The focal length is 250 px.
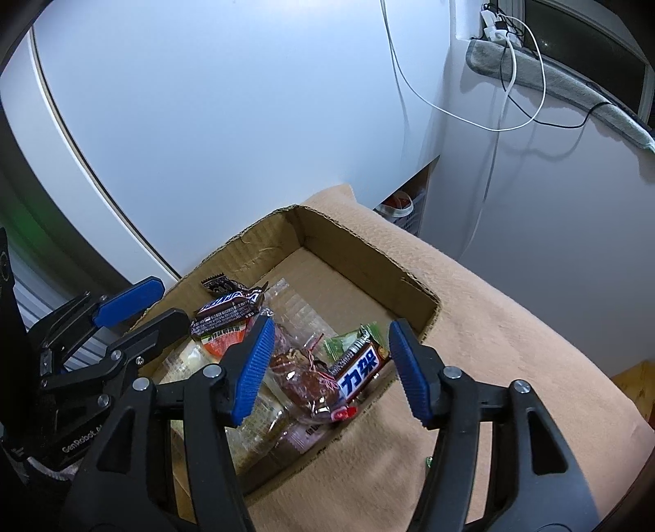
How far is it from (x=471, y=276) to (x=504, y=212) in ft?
1.446

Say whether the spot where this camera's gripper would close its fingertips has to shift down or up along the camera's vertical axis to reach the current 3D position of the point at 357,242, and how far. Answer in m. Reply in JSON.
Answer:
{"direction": "up", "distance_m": 0.049}

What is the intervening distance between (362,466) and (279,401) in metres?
0.087

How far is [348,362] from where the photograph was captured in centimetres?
17.1

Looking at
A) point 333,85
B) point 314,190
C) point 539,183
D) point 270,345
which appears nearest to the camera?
point 270,345

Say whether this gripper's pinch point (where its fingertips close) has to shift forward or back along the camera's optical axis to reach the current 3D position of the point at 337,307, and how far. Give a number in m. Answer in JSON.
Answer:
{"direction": "forward", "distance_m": 0.098}

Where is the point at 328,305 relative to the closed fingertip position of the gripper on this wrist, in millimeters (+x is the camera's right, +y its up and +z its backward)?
(-4, -7, -100)

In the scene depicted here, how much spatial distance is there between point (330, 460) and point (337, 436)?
0.069m

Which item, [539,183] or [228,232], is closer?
[228,232]

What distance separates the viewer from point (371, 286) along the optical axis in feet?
0.719

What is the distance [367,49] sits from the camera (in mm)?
243

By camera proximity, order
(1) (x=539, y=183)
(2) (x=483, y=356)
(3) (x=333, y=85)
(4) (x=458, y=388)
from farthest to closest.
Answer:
(1) (x=539, y=183) > (3) (x=333, y=85) > (2) (x=483, y=356) > (4) (x=458, y=388)

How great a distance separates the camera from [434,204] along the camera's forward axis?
709 millimetres

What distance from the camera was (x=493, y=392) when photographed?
6.4cm

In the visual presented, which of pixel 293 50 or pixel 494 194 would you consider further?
pixel 494 194

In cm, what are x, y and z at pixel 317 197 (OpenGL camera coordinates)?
(-1.9, 8.2, -33.4)

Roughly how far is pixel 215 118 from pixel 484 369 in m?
0.329

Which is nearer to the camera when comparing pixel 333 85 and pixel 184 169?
pixel 184 169

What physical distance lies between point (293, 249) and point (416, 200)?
51.9 centimetres

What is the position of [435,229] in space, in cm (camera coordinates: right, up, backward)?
(33.9, 9.3, -76.6)

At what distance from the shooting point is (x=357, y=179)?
0.395m

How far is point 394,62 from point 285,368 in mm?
413

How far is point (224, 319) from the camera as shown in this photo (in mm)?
183

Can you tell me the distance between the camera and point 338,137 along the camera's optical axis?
31.2 cm

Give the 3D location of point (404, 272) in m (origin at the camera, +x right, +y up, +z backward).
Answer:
(0.052, -0.010, -0.171)

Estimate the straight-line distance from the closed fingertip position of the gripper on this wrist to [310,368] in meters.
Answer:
0.036

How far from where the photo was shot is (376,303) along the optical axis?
0.225 meters
